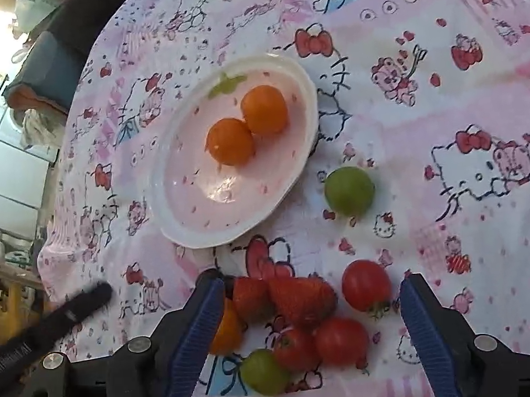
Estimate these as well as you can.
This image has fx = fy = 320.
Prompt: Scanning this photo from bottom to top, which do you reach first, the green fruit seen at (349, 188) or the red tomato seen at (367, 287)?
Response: the red tomato

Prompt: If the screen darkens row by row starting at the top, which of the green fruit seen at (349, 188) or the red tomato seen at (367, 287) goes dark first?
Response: the green fruit

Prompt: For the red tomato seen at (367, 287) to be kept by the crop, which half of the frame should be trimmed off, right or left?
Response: left

